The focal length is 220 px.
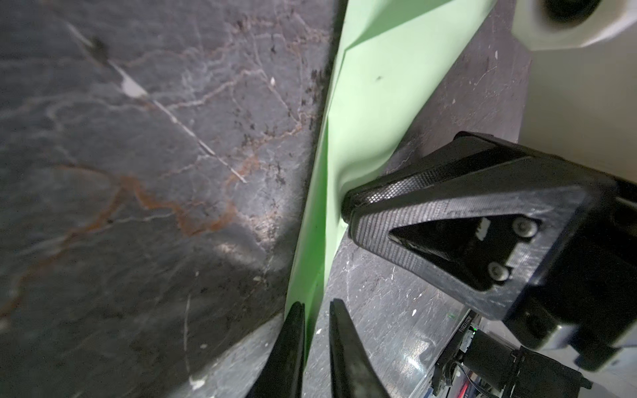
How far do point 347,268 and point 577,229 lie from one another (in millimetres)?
93

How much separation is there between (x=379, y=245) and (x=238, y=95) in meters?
0.07

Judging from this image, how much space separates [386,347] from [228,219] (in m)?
0.19

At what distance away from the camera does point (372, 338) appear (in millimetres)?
167

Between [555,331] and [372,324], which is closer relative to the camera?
[555,331]

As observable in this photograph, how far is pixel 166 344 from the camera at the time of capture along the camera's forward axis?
2.78 inches

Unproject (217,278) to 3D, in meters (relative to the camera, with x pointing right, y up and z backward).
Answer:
(-0.034, -0.029, -0.076)

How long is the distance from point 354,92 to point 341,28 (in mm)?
21

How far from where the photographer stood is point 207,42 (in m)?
0.06

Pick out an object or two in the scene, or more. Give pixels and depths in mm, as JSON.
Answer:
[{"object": "paper", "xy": [375, 104], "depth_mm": 99}]

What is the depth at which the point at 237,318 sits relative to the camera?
0.09 metres

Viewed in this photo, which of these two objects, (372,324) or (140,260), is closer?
(140,260)

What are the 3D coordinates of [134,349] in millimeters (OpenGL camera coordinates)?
(-54, -44, -65)

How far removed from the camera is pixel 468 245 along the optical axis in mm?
104

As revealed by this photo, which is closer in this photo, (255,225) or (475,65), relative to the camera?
(255,225)

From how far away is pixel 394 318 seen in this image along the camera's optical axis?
18.6cm

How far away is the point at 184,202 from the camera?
0.209 ft

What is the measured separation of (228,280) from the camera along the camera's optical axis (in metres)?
0.08
